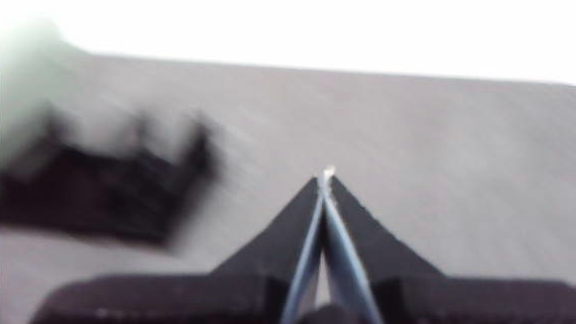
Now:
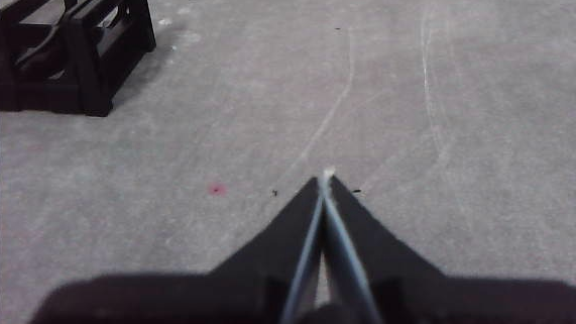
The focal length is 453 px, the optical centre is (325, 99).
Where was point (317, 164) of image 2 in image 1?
hidden
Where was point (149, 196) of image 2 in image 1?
out of view
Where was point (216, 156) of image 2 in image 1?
hidden
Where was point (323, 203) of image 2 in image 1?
on the gripper
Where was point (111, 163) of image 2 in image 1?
hidden
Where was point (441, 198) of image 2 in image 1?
out of view
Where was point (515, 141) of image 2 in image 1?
hidden
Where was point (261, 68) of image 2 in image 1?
hidden
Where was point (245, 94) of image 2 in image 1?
hidden
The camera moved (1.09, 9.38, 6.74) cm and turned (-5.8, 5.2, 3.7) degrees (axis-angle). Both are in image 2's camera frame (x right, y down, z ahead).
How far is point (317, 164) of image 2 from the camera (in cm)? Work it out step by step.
Same point in image 1: hidden, so can't triangulate
Depth ≈ 31.0 cm
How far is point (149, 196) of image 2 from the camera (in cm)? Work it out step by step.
Same point in image 1: out of view, so can't triangulate
Depth ≈ 27.9 cm
